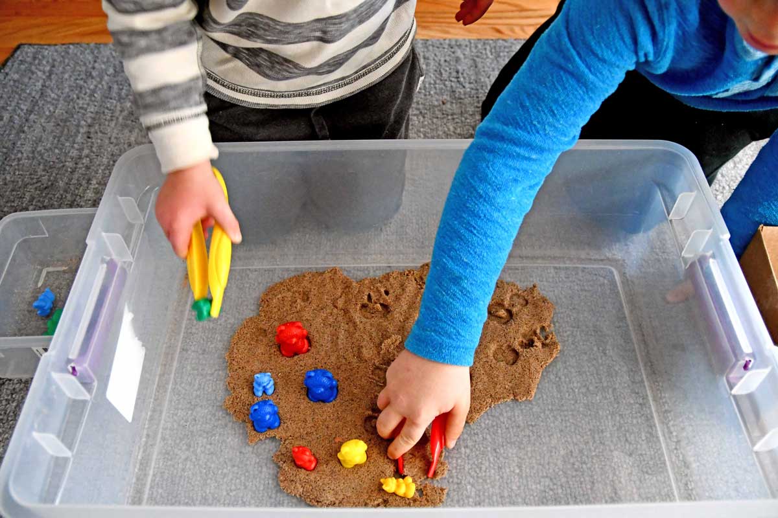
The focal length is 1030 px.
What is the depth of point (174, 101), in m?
0.82
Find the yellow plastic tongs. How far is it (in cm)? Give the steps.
Position in the image: (209, 265)
Opposite edges: (203, 318), (216, 169)
Apparent size = √((216 - 203)² + (318 - 169)²) = 150 px
Real size ≈ 12.6 cm
Depth = focal length × real size / apparent size = 1030 × 12.6 / 150 = 86.5 cm
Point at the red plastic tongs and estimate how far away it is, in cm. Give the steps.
Position in the image: (433, 445)
Opposite edges: (404, 474), (447, 416)
Apparent size = √((447 - 404)² + (474 - 416)²) = 72 px
Real size ≈ 6.4 cm
Depth = focal length × real size / apparent size = 1030 × 6.4 / 72 = 91.6 cm
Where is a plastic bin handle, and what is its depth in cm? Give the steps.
Position in the image: (730, 327)
Opposite edges: (700, 256), (750, 392)
Apparent size = √((750 - 700)² + (392 - 256)²) = 145 px
Real size ≈ 13.1 cm
Depth = focal length × real size / apparent size = 1030 × 13.1 / 145 = 93.1 cm
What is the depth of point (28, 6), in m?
1.38
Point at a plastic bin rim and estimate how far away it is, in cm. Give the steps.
Position in the image: (437, 143)
Opposite edges: (124, 152), (699, 166)
Apparent size = √((699 - 124)² + (166 - 152)²) = 575 px
Real size ≈ 56.8 cm
Depth = focal length × real size / apparent size = 1030 × 56.8 / 575 = 101.7 cm
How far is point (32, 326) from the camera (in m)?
1.02
